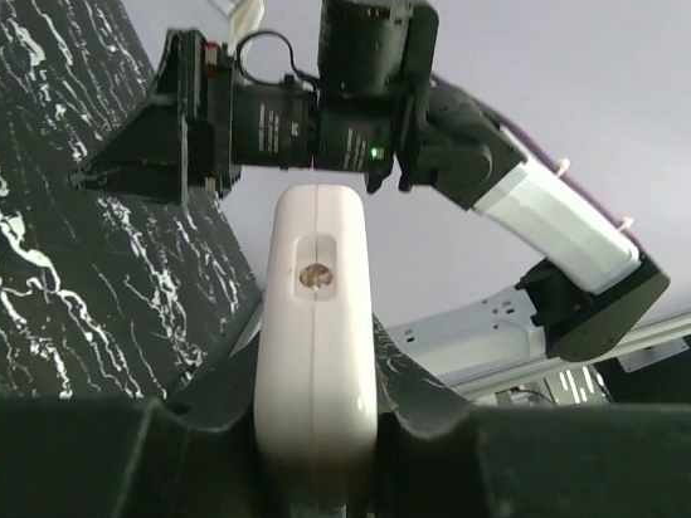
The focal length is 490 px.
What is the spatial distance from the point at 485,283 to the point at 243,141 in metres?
0.600

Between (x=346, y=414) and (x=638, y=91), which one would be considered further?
(x=638, y=91)

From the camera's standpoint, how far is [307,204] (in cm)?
9.7

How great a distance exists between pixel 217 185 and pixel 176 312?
0.241 meters

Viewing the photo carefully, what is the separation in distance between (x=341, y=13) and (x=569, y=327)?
1.134 feet

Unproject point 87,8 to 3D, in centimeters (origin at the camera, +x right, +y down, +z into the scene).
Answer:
(-30.3, -29.5, 55.9)

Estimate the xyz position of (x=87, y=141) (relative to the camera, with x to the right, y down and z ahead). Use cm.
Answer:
(-25.2, -11.5, 46.8)

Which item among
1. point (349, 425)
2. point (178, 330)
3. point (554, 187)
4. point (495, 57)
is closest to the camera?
point (349, 425)

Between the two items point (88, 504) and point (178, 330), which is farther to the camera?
point (178, 330)

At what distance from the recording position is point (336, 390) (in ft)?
0.227

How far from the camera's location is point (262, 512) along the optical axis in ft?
0.255

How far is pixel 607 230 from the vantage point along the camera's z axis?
0.412 metres

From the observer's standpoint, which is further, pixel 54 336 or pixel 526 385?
pixel 526 385

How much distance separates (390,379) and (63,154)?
438 millimetres

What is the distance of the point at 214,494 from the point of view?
5.6 cm

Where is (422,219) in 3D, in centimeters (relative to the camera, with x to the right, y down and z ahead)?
(12.3, -6.4, 79.8)

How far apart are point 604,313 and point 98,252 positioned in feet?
1.492

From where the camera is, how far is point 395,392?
85 millimetres

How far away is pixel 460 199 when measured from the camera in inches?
14.31

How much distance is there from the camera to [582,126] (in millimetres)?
742

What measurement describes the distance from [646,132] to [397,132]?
586 millimetres

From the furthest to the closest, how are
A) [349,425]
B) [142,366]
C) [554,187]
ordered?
[142,366] > [554,187] > [349,425]

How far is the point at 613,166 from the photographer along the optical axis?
75.8cm
